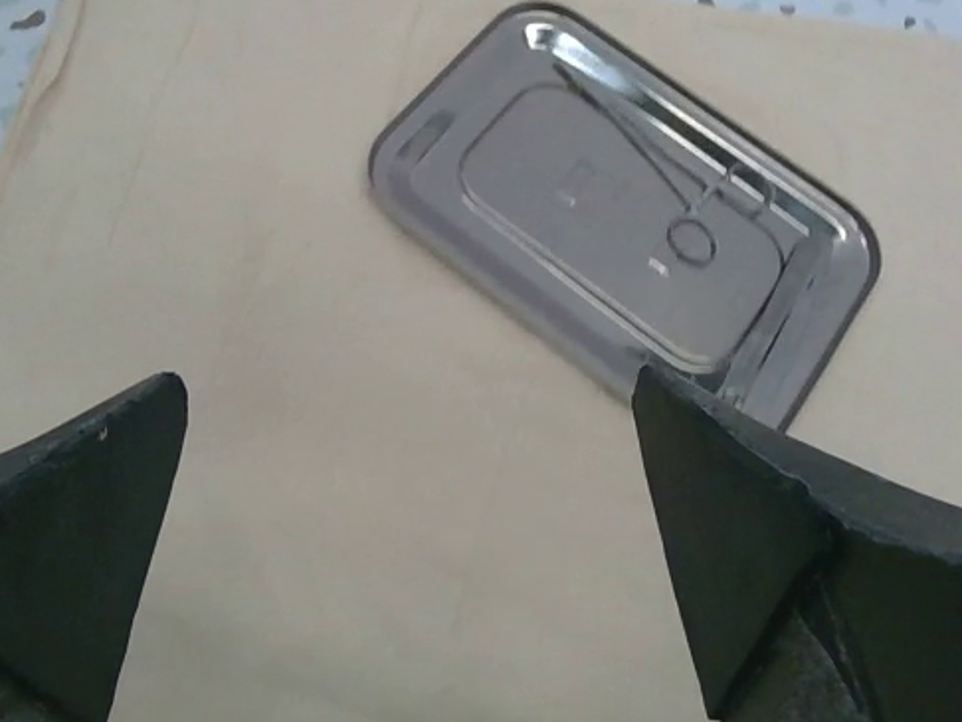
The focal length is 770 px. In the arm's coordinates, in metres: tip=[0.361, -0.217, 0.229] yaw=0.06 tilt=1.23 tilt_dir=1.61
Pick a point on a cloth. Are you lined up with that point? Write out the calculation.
Cloth: pixel (408, 537)
Going straight down, the gripper lands at: (393, 492)
Error right in the image ≈ 0.008 m
Error up in the image ≈ -0.019 m
Image right, in the arm's axes = (cos(yaw), sin(yaw)) = (cos(0.06), sin(0.06)) = (0.998, 0.060)
Image up, in the arm's axes = (-sin(yaw), cos(yaw)) = (-0.060, 0.998)
Move = error right × image right + error up × image up = 0.008 × (0.998, 0.060) + (-0.019) × (-0.060, 0.998) = (0.009, -0.018) m
New position = tip + move = (0.361, -0.217) + (0.009, -0.018) = (0.370, -0.235) m
Length of the move = √(0.009² + (-0.018)²) = 0.02012 m
Lined up (within 0.02 m)? 0.02012 ≥ 0.02, so no
